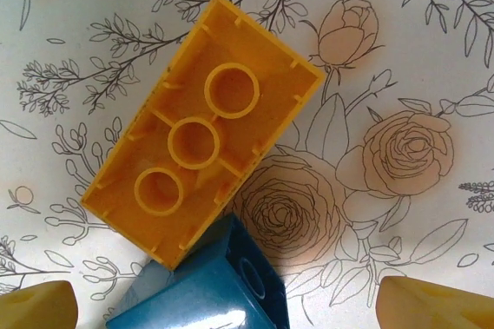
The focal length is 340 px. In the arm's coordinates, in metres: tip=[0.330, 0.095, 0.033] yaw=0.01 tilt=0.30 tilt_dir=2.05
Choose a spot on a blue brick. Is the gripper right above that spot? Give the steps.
Blue brick: at (203, 315)
Where the gripper would land: (227, 296)
Gap right in the image ≈ -0.004 m
Gap up in the image ≈ 0.001 m
Image right, in the arm's axes = (cos(yaw), sin(yaw)) = (cos(0.01), sin(0.01)) = (1.000, 0.010)
Image up, in the arm's axes = (-sin(yaw), cos(yaw)) = (-0.010, 1.000)
Move = gap right × image right + gap up × image up = -0.004 × (1.000, 0.010) + 0.001 × (-0.010, 1.000) = (-0.004, 0.001) m
Target = tip + move = (0.330, 0.095) + (-0.004, 0.001) = (0.326, 0.096) m
Length of the move = √((-0.004)² + 0.001²) = 0.004 m
Lined up (within 0.02 m)? 0.004 < 0.02, so yes
